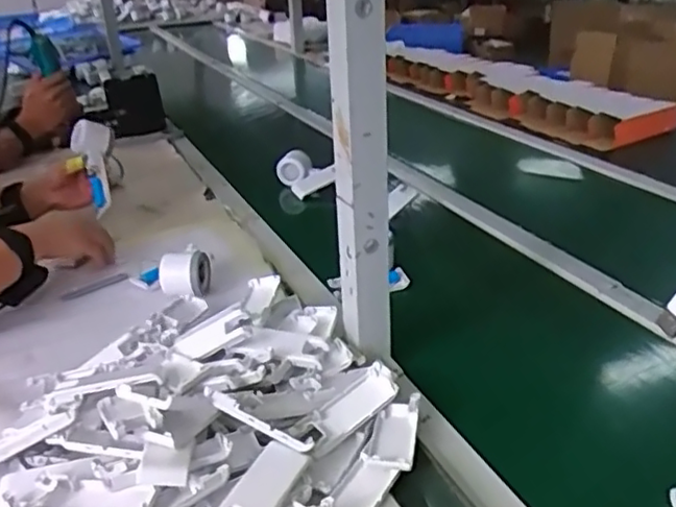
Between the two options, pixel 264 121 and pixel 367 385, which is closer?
pixel 367 385

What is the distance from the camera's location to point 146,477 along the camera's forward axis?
49.0 cm

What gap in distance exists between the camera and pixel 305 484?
20.72 inches

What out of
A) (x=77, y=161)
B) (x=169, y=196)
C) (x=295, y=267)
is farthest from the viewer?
(x=169, y=196)

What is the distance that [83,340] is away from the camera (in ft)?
2.745

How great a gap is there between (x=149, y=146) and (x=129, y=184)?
176mm

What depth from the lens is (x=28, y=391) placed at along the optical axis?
64.1cm

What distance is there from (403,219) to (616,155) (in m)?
0.622

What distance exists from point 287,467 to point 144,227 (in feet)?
2.142

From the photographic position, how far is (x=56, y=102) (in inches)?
53.03

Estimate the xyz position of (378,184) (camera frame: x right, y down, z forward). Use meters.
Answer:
(0.039, -0.067, 0.616)

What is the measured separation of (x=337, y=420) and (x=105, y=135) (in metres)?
0.660

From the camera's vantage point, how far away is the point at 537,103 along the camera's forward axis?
1547 mm

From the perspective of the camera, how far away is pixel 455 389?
2.284 feet

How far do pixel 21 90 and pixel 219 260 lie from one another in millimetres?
1372

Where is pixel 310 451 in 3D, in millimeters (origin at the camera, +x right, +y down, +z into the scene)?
(-24, 169, 548)

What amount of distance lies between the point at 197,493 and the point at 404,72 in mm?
1726

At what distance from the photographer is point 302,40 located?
2578 mm

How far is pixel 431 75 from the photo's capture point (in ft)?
6.621

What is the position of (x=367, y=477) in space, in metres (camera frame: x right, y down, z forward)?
(0.025, 0.189, 0.541)

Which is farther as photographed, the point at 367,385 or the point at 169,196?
the point at 169,196

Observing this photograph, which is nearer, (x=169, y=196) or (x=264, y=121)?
(x=169, y=196)

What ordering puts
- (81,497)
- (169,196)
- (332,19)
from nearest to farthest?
(81,497), (332,19), (169,196)
